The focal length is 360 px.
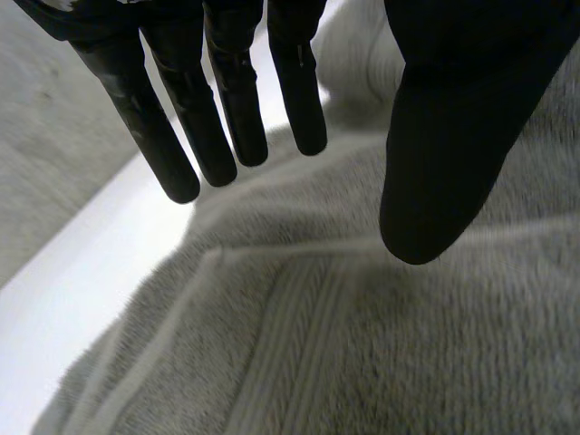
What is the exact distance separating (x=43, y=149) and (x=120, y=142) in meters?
0.12

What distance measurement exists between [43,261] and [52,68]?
298 millimetres

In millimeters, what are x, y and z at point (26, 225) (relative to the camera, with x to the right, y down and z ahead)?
(-386, 7, 515)

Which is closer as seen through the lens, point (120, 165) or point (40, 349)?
point (40, 349)

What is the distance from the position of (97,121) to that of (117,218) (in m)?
0.26

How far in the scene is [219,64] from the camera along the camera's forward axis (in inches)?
5.33

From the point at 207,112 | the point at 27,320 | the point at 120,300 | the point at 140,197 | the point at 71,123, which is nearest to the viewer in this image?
the point at 207,112

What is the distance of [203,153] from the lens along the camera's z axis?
0.14 metres

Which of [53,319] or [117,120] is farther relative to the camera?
[117,120]

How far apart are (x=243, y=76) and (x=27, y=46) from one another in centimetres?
56.6

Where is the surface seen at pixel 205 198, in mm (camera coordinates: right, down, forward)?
(-75, -20, 313)

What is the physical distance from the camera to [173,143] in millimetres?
123

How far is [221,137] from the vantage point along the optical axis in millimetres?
138

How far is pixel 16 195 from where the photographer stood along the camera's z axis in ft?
1.66

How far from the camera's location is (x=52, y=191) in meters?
0.54

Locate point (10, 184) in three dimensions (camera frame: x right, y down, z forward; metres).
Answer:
(-0.399, -0.051, 0.501)

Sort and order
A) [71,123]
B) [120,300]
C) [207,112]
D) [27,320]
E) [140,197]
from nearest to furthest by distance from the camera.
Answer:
[207,112] → [120,300] → [27,320] → [140,197] → [71,123]

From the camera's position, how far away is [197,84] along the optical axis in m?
0.12

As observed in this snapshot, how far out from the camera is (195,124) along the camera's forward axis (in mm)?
131

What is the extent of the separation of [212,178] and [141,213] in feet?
0.92

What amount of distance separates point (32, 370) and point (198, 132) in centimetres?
26.0

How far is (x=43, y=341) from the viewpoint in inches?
11.68

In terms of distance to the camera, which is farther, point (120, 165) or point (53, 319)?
point (120, 165)
